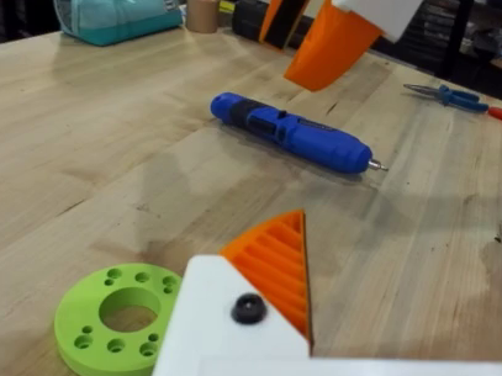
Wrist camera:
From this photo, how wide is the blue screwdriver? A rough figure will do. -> 4 cm.
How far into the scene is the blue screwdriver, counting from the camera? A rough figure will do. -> 53 cm.
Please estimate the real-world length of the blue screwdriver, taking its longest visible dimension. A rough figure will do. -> 24 cm.
